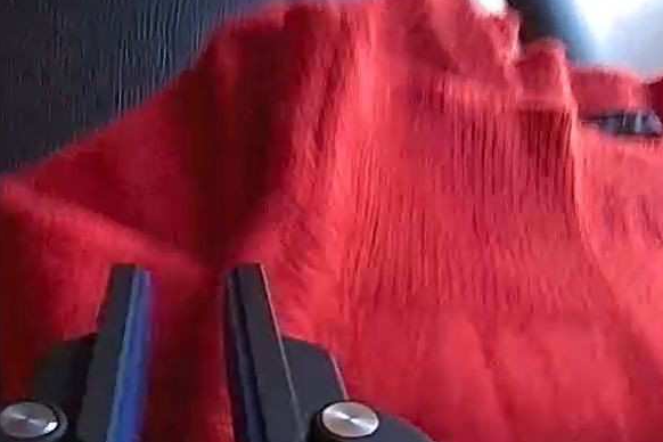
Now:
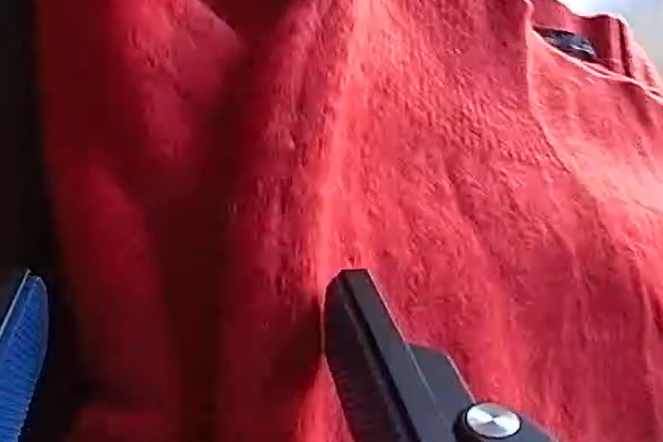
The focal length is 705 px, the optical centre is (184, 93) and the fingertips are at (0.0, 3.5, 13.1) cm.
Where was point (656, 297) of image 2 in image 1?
out of view
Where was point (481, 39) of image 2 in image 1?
[517, 169]
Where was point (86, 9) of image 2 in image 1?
[27, 283]
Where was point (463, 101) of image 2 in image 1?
[492, 262]
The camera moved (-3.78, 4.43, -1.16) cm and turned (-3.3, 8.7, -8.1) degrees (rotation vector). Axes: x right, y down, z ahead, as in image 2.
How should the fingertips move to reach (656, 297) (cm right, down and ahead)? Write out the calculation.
Same point in image 1: out of view, so can't triangulate
Depth: about 17.1 cm
Right of the camera: about 14.2 cm
Down from the camera: about 6.2 cm
From the fingertips = (right, down, depth) - fingertips = (14.2, 6.2, 17.1) - (0.0, 3.5, 13.1) = (14.2, 2.7, 4.0) cm
Would closing now pinch that exact spot? no
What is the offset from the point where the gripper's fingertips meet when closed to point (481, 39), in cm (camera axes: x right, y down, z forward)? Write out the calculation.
Same point in image 1: (517, 169)
Lens distortion: too large to triangulate
Depth: about 20.2 cm
Right of the camera: about 9.1 cm
Down from the camera: about -1.7 cm
From the fingertips = (right, down, depth) - fingertips = (9.1, -1.7, 20.2) - (0.0, 3.5, 13.1) = (9.1, -5.2, 7.1) cm
Would closing now pinch that exact spot? no
